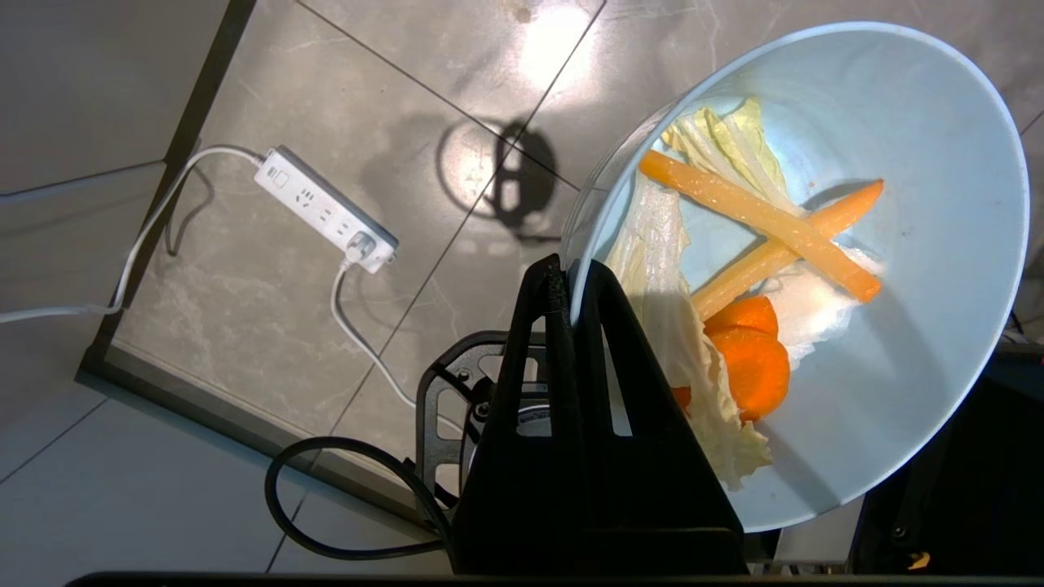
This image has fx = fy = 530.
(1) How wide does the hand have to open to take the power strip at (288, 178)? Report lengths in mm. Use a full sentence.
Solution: In reality, the power strip at (288, 178) is 60 millimetres wide.
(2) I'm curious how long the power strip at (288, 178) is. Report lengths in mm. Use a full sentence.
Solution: The longest side of the power strip at (288, 178) is approximately 214 millimetres.
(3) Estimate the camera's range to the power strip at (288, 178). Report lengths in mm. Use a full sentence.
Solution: The range from the camera to the power strip at (288, 178) is 728 millimetres.
